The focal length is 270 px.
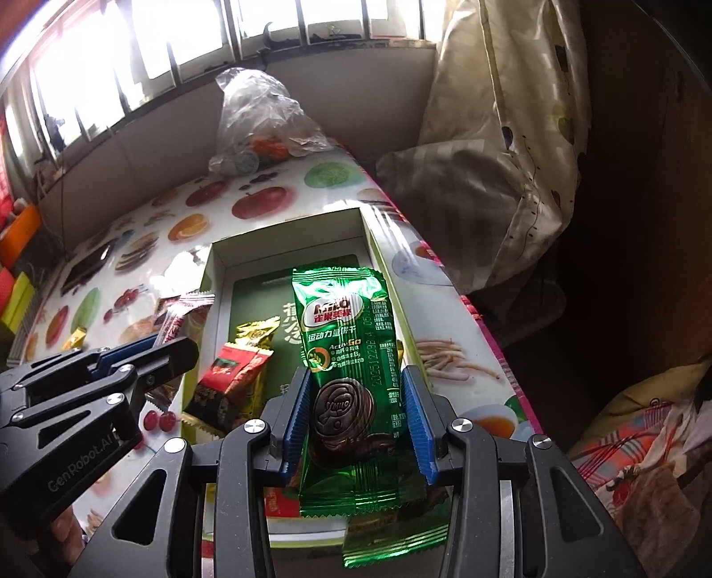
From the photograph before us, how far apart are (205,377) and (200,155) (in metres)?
0.545

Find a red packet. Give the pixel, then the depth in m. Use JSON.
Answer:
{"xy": [232, 373], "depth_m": 0.148}

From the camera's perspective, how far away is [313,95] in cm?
45.6

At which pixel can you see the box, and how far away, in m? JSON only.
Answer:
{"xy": [285, 231], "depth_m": 0.241}

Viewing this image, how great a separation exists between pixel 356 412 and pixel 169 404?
0.327ft

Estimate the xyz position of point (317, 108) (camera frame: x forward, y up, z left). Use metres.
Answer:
(0.479, 0.419, 0.081)

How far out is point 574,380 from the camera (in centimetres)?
59.4

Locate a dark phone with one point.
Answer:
(89,262)

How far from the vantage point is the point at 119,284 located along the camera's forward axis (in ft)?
0.930

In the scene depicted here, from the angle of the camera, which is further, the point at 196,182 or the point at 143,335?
the point at 196,182

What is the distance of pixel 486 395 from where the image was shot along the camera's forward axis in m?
0.157

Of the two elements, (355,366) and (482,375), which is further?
(482,375)

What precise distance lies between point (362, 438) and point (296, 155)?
43.3cm

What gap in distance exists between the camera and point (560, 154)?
33.2cm

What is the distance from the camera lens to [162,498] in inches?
1.67

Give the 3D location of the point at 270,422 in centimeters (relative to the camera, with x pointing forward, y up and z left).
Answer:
(8.1, -4.0, 2.8)

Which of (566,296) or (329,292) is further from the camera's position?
(566,296)

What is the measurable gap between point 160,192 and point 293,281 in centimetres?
58.3

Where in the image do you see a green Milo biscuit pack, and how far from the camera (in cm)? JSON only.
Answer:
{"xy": [347, 337], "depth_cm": 12.3}

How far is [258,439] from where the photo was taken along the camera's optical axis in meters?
0.072

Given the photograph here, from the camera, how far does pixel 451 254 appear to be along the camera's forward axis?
1.709 feet
